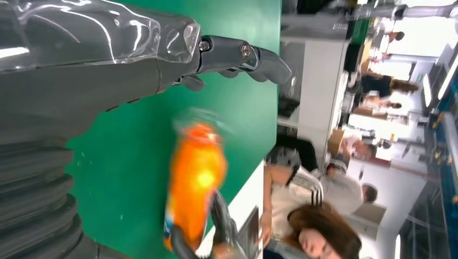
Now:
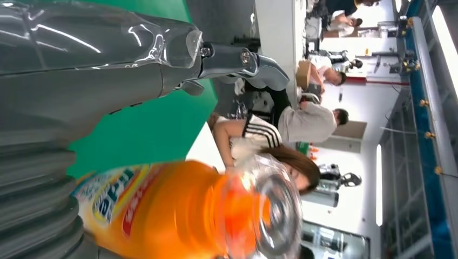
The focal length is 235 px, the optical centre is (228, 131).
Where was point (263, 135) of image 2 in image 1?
[309, 189]
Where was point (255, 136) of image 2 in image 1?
[300, 188]
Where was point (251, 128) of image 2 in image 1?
[297, 179]
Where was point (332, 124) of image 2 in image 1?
[359, 198]
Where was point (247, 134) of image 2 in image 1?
[291, 184]
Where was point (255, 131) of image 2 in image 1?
[301, 183]
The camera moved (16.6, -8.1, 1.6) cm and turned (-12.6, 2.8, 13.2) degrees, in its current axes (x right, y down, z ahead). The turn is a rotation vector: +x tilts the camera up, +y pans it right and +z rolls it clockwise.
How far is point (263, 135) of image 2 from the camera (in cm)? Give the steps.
Match in image 1: (309, 189)
Lens distortion: small
Without the rotation = (309, 189) rotated by (12.6, -2.8, -13.2) degrees = (300, 118)
Disparity in x = 300 - 263 = 37 px
Pixels from centre = 300 - 228 = 72 px
Depth = (focal length * move right - pixels from centre * move ahead) / disparity = (235 * 16.6 - 72 * 1.6) / 37 = (3901 - 115.2) / 37 = 3785.8 / 37 = 102.3 cm
